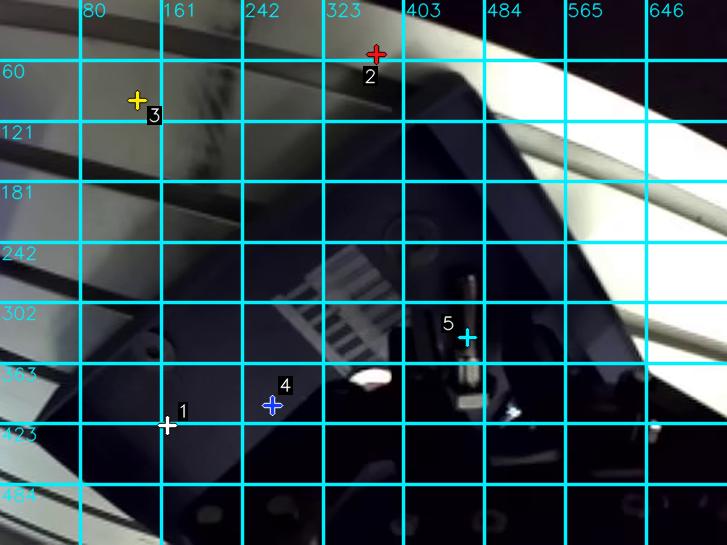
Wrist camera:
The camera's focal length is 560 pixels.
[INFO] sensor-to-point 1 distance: 21.6 centimetres
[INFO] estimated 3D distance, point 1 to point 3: 13.1 centimetres
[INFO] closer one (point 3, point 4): point 3
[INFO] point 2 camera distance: 15.2 centimetres
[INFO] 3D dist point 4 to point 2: 13.3 centimetres
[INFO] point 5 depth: 17.7 centimetres
